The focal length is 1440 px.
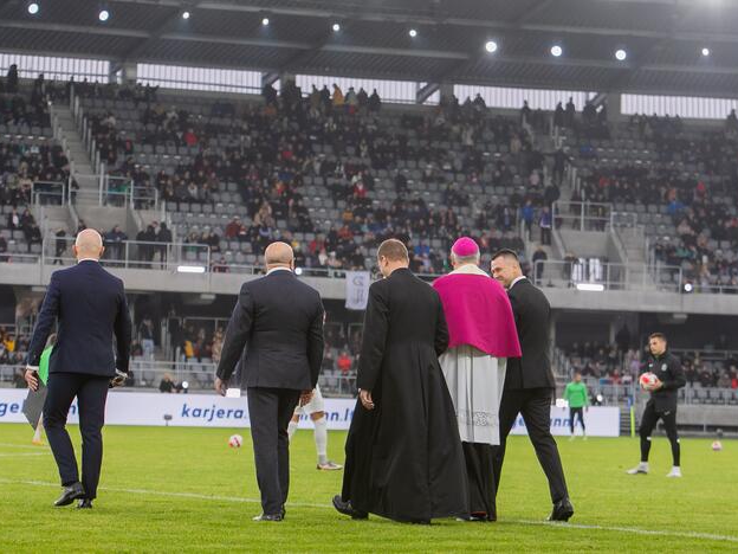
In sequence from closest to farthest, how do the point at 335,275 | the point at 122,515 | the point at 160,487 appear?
the point at 122,515
the point at 160,487
the point at 335,275

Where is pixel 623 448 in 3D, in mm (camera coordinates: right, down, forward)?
(6264, 4200, 35281)

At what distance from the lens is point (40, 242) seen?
4758cm

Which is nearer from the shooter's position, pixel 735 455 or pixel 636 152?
pixel 735 455

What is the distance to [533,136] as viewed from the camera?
204ft

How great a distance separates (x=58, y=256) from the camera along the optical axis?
155ft

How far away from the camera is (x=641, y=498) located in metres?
16.8

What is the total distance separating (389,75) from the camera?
207ft

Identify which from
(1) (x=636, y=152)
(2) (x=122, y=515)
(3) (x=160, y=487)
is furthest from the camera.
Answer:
(1) (x=636, y=152)

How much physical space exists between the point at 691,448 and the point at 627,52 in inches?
1063

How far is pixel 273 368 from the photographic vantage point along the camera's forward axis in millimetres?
12100

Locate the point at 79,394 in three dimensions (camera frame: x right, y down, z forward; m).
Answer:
(-2.52, 1.03, 12.60)

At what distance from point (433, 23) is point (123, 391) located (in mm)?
20711

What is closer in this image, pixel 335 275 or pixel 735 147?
pixel 335 275

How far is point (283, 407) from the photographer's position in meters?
12.3

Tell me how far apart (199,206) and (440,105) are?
47.3 feet

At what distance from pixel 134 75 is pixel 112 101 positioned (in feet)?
11.4

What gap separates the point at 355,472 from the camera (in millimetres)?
12417

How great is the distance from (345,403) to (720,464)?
14.6m

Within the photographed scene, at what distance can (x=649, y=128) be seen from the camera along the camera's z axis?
6316 centimetres

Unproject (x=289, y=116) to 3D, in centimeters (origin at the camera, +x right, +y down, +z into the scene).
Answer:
(-326, -654, 5878)

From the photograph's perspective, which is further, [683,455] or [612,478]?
[683,455]

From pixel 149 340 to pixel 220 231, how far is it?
238 inches
